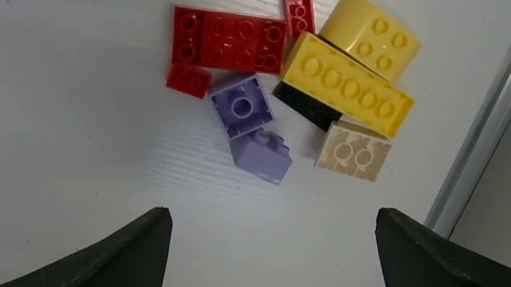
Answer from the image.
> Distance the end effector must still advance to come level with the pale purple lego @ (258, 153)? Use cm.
8.7 centimetres
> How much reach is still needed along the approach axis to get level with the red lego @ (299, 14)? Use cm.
14.5 centimetres
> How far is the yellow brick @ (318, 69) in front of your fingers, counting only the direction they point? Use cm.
12.4 centimetres
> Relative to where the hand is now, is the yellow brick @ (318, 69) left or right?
right
